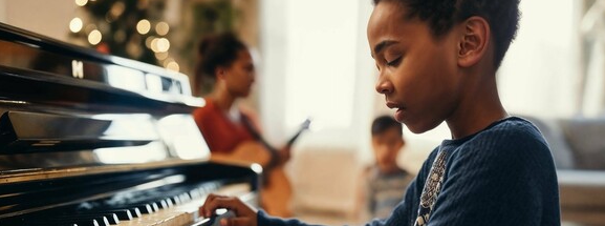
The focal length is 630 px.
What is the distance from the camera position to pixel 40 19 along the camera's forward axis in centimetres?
182

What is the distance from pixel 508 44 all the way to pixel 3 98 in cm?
95

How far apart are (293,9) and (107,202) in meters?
5.02

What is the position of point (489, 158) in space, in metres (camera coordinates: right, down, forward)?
(0.30, 0.07, 1.02)

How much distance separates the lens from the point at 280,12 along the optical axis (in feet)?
20.5

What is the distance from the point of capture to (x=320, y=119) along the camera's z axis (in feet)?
20.2

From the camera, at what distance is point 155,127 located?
5.85 ft

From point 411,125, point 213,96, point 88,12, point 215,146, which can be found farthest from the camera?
point 213,96

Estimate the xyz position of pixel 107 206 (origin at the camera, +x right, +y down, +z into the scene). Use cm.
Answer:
(-41, 19, 131)

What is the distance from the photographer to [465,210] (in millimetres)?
988

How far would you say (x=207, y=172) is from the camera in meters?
2.08

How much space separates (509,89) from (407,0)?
16.0 ft

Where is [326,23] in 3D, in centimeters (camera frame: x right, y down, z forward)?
(23, -86, 611)

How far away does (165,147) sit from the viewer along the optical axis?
5.82 ft

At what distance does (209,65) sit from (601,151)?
3.23 metres

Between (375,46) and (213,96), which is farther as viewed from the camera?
(213,96)

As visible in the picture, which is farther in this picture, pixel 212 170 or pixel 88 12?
pixel 88 12

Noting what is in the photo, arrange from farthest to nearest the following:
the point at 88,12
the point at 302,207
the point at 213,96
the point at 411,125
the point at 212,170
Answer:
the point at 302,207 → the point at 213,96 → the point at 88,12 → the point at 212,170 → the point at 411,125

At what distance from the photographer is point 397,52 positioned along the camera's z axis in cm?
111

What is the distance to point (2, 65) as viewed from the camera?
3.63ft

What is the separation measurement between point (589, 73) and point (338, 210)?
2608 millimetres

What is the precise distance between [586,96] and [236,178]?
4.56 meters

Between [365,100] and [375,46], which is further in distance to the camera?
[365,100]
